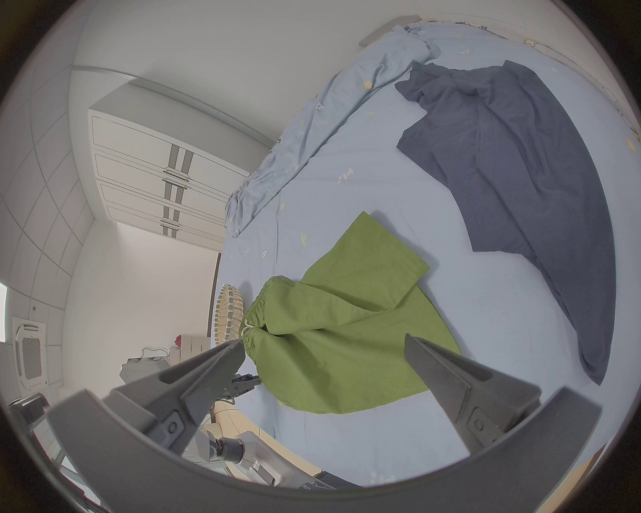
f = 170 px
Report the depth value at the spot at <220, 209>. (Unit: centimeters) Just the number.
156.6
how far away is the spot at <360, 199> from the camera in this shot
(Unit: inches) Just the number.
14.0
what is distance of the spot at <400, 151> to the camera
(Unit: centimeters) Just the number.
30.4
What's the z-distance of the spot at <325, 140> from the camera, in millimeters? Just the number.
530
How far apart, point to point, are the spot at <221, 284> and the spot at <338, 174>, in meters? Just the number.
1.041
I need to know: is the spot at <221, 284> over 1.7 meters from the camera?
no
